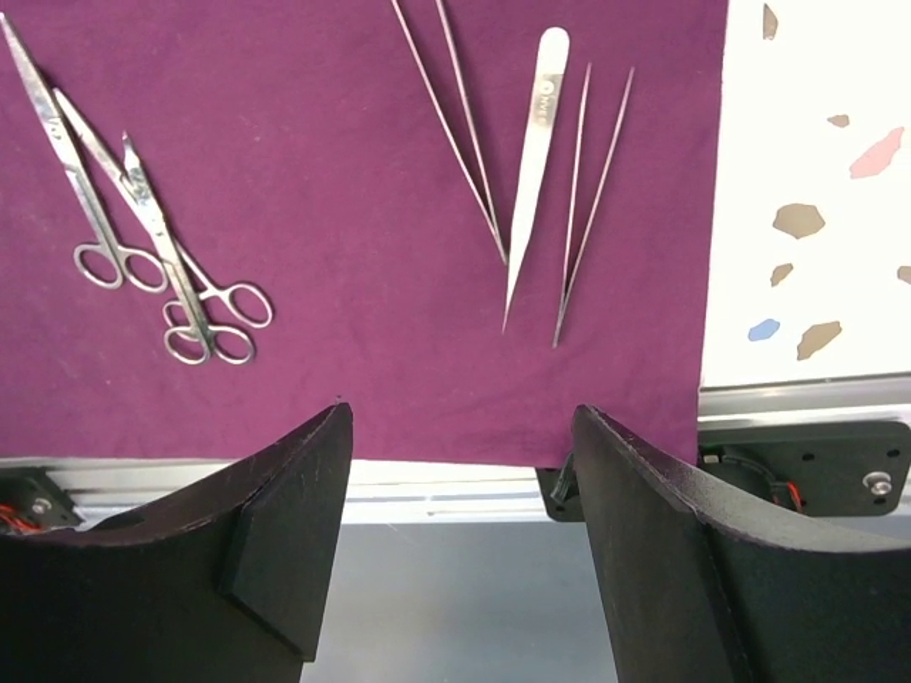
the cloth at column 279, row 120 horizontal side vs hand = left
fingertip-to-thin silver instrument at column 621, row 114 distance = 14 cm
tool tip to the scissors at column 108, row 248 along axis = 15 cm
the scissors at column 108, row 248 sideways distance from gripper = left by 19 cm
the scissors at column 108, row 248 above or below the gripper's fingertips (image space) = above
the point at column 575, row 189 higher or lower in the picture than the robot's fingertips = higher
